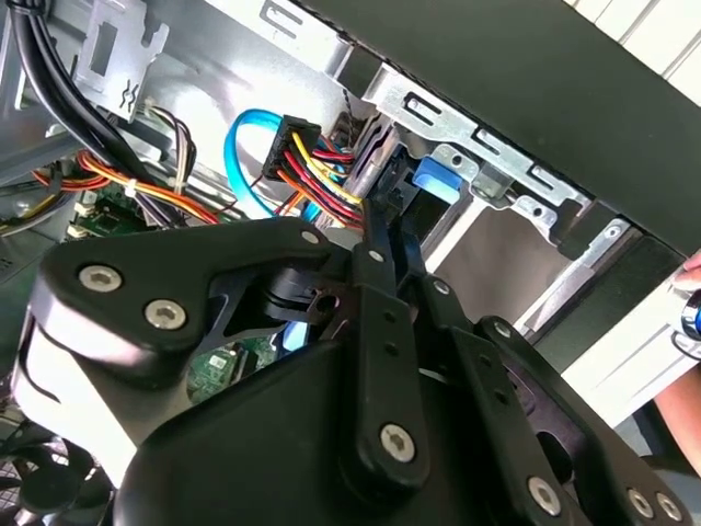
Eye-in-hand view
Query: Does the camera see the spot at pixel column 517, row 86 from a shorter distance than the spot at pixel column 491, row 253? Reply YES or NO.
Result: YES
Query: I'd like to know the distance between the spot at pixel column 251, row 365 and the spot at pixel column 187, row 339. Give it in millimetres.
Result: about 286 mm
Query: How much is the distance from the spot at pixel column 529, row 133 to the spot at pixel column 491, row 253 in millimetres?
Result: about 136 mm
